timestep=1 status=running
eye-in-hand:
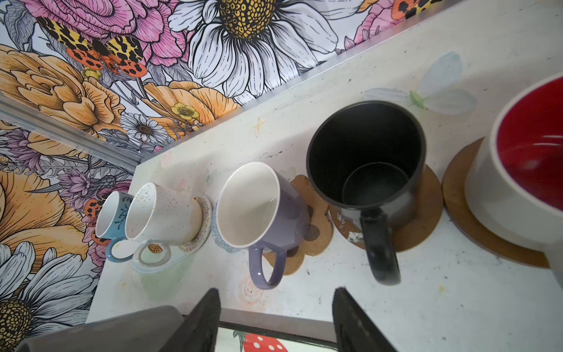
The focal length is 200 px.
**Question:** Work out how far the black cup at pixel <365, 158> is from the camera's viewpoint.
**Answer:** 21.6 centimetres

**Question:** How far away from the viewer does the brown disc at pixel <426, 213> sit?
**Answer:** 18.8 centimetres

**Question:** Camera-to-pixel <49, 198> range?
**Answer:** 53.5 centimetres

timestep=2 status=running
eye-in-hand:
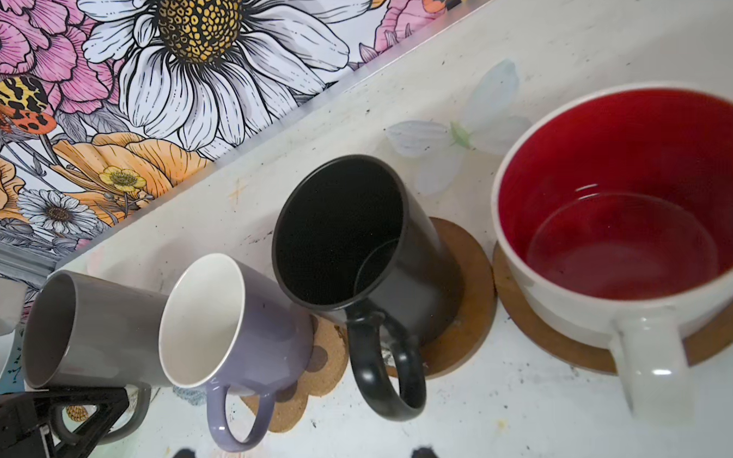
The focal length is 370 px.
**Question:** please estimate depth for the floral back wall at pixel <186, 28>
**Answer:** 35.8 centimetres

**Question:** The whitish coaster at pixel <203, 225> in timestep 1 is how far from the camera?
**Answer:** 36.7 centimetres

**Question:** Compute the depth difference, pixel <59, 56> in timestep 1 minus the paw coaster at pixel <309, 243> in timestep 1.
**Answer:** 13.5 centimetres

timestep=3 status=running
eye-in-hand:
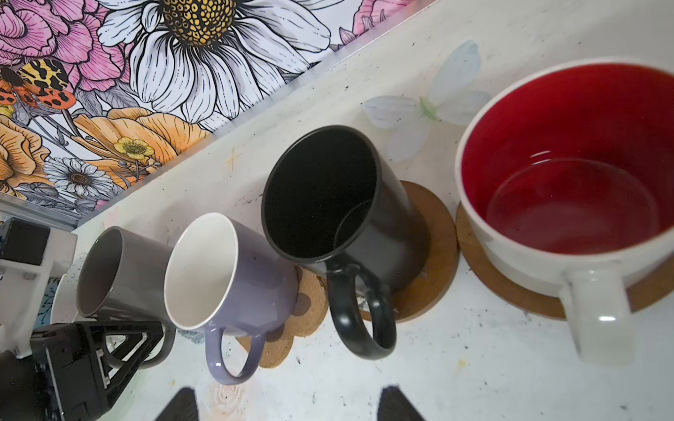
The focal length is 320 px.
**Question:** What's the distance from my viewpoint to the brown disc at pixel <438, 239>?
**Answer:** 24.1 centimetres

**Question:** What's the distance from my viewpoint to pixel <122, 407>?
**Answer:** 34.9 centimetres

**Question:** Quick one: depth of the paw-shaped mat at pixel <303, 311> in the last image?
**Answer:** 27.7 centimetres

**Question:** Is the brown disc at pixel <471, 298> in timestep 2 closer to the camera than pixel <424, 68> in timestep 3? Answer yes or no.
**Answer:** yes

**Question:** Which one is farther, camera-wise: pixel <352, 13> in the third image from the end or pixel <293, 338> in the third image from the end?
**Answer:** pixel <352, 13> in the third image from the end

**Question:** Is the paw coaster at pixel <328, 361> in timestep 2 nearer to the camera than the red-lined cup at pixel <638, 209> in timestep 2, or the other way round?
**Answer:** the red-lined cup

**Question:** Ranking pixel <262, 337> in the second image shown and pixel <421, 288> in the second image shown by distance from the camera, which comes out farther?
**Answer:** pixel <262, 337> in the second image shown

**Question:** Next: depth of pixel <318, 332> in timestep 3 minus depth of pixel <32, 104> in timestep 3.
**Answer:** -13.8 centimetres

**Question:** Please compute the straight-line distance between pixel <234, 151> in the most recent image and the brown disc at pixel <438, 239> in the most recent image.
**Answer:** 30.0 centimetres

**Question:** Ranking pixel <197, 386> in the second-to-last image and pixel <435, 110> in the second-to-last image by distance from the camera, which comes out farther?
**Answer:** pixel <435, 110> in the second-to-last image

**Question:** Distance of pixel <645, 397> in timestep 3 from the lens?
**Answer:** 17.8 centimetres

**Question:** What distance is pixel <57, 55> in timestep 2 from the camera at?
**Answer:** 35.1 centimetres

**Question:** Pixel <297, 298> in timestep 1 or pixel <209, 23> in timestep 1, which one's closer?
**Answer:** pixel <297, 298> in timestep 1

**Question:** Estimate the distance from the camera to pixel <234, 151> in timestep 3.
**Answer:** 42.5 centimetres

